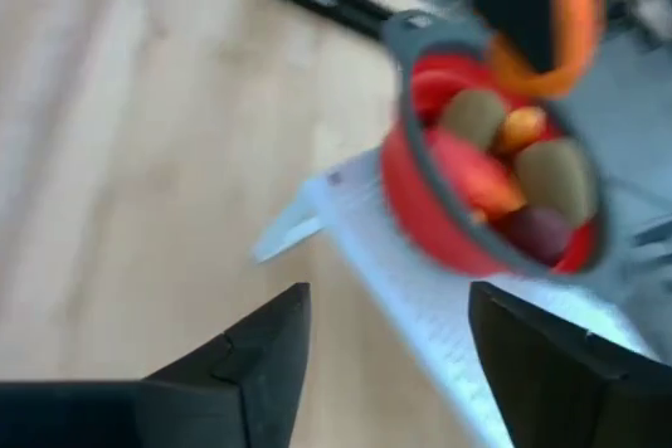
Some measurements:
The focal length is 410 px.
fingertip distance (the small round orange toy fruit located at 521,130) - 0.245 m
